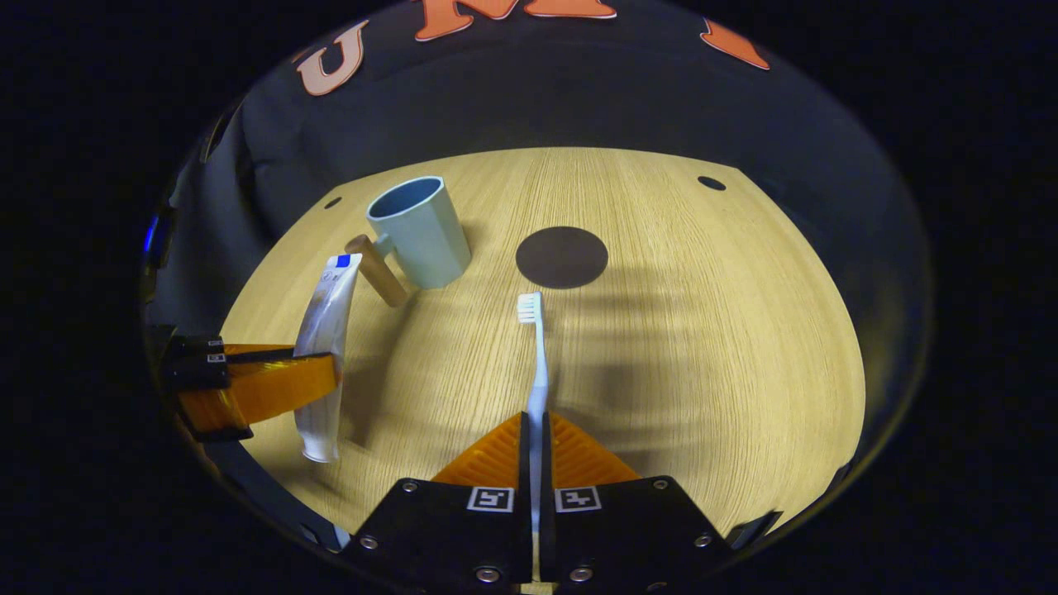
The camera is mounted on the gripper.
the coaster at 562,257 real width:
8.7 cm
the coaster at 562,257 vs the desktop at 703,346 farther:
the coaster
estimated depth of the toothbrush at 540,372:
15.7 cm
